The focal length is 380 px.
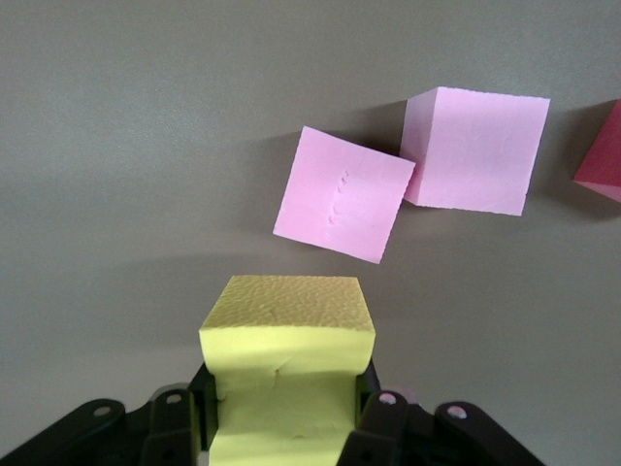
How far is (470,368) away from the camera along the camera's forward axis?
30.1cm

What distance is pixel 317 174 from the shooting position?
0.660ft

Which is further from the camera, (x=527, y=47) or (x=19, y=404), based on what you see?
(x=19, y=404)

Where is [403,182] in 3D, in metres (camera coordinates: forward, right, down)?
(0.203, 0.048, -0.030)

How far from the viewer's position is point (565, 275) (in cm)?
28.3

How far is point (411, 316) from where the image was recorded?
289 mm

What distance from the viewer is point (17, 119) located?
248 mm

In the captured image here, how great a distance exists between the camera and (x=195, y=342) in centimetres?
29.1

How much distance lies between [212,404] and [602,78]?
0.996 feet

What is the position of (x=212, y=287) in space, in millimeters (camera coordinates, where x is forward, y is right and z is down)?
(280, -76, 38)

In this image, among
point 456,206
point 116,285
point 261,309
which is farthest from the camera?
point 116,285

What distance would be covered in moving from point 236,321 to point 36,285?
0.757ft

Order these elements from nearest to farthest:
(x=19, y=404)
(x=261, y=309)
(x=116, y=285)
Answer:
1. (x=261, y=309)
2. (x=116, y=285)
3. (x=19, y=404)

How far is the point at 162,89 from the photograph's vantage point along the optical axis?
0.245 metres

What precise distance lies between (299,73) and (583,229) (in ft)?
0.765

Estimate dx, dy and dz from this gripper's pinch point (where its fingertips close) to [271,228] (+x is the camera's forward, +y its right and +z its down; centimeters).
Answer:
(10.6, -2.0, -6.8)

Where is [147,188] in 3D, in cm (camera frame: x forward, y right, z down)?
(26.1, -11.6, -3.4)

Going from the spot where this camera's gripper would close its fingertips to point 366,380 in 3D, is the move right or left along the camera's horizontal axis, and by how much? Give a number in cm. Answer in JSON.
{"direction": "right", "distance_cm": 2.9}

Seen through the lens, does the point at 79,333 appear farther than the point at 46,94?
Yes

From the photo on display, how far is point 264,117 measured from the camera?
0.251 m

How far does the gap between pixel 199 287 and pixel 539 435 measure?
0.311 metres

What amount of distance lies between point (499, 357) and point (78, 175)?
0.344 m

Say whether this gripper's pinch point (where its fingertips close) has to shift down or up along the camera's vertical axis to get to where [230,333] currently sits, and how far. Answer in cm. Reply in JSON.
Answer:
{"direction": "up", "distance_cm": 2.9}

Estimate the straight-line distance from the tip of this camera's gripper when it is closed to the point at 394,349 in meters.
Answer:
0.153

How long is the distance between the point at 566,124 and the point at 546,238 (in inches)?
3.16

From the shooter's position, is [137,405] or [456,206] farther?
[137,405]

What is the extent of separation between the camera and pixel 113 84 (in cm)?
24.3
